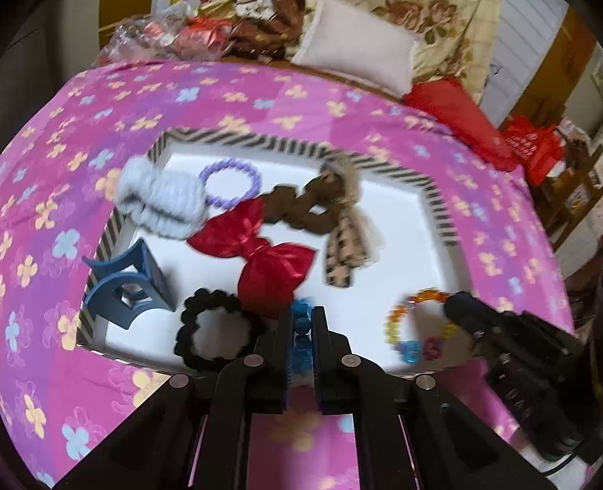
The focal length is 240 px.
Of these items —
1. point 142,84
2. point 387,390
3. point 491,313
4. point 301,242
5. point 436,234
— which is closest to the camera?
point 387,390

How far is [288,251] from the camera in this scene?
0.613 feet

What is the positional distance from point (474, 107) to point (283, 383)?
89.3 cm

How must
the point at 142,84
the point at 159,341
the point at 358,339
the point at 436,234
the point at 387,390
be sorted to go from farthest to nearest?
the point at 142,84
the point at 436,234
the point at 358,339
the point at 159,341
the point at 387,390

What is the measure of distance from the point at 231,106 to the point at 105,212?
0.248 metres

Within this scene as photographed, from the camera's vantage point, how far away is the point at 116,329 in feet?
0.452

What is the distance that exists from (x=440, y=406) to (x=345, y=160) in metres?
0.222

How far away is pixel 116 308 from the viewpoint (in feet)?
0.392

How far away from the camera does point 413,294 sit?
21.8 centimetres

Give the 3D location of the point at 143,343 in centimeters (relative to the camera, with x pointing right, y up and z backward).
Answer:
(-11.8, -7.2, -14.0)

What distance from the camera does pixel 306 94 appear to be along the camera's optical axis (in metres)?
0.395

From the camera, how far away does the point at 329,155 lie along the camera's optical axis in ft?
0.836

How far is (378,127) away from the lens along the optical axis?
0.372m

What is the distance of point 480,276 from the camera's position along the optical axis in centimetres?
25.9

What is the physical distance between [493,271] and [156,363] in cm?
41.6

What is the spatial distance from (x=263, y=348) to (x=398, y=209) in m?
0.241

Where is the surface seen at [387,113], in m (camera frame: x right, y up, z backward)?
(0.172, 0.268, -0.414)

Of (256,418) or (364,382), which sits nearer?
(364,382)

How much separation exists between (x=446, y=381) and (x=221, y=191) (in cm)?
29.3

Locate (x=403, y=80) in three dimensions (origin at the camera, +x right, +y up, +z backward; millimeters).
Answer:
(336, 553, -614)

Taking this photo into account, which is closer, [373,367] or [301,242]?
[373,367]

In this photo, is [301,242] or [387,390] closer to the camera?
[387,390]

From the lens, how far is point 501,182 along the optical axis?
0.470 meters
